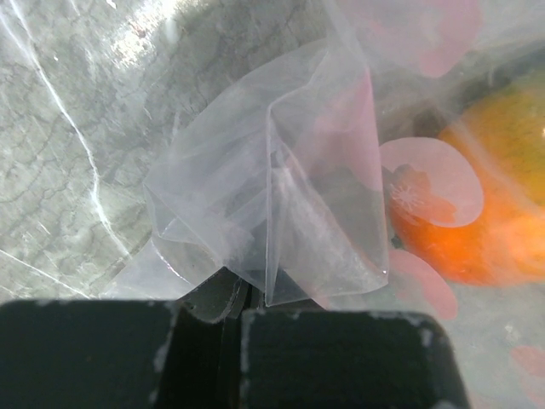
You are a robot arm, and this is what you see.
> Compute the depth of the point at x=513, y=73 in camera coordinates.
Around 11.4cm
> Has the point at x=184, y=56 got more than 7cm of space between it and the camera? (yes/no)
Yes
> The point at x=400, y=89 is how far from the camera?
Around 11.6cm
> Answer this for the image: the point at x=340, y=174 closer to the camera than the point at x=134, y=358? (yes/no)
No
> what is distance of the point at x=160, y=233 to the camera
Around 14.5cm
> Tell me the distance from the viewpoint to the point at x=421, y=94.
Around 11.8cm
